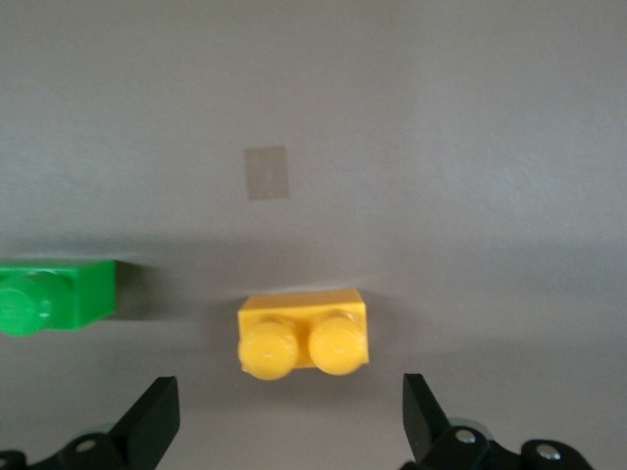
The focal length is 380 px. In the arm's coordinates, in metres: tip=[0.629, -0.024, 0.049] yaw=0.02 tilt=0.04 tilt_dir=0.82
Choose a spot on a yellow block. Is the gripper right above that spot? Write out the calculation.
Yellow block: at (299, 330)
Spot straight below the gripper: (293, 376)
Offset right in the image ≈ 0.002 m
Offset up in the image ≈ 0.017 m
Image right, in the arm's axes = (cos(yaw), sin(yaw)) = (cos(0.02), sin(0.02)) = (1.000, 0.020)
Image up, in the arm's axes = (-sin(yaw), cos(yaw)) = (-0.020, 1.000)
Move = offset right × image right + offset up × image up = 0.002 × (1.000, 0.020) + 0.017 × (-0.020, 1.000) = (0.002, 0.017) m
Target = tip + move = (0.629, -0.024) + (0.002, 0.017) = (0.631, -0.007) m
Distance to move = √(0.002² + 0.017²) = 0.017 m
Lined up (within 0.02 m)? 0.017 < 0.02, so yes
